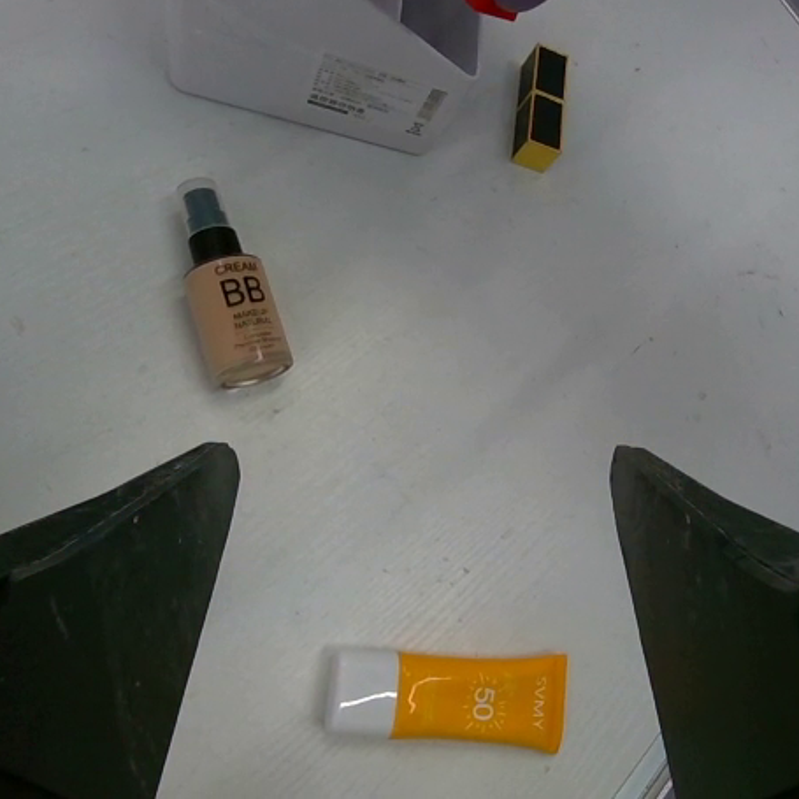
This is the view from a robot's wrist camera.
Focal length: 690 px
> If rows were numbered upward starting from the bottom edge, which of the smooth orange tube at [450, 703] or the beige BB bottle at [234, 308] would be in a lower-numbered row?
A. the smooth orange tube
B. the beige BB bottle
A
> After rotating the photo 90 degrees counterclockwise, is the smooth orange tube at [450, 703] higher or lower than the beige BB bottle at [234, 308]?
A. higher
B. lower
A
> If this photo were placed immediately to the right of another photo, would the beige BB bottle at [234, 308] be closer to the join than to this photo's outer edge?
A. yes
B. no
A
